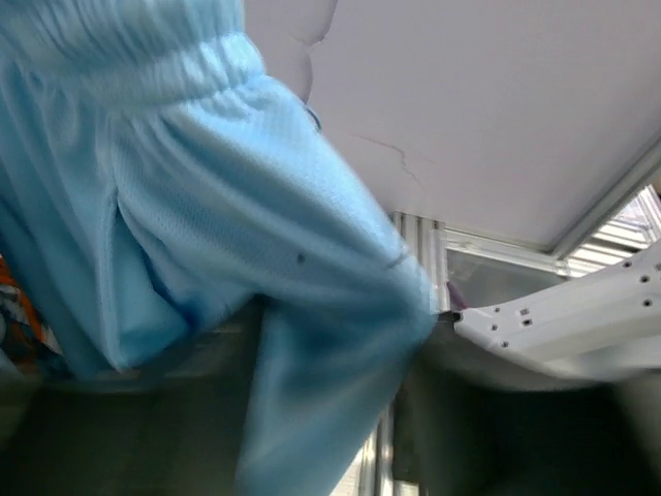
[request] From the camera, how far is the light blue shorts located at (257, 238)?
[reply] Approx. 12.0 centimetres.
